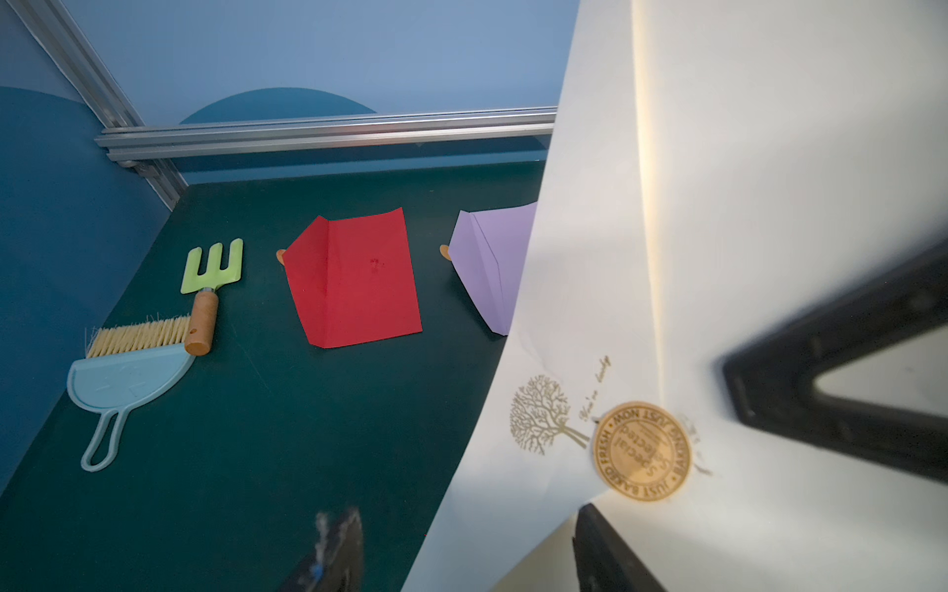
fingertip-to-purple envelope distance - 16 inches.
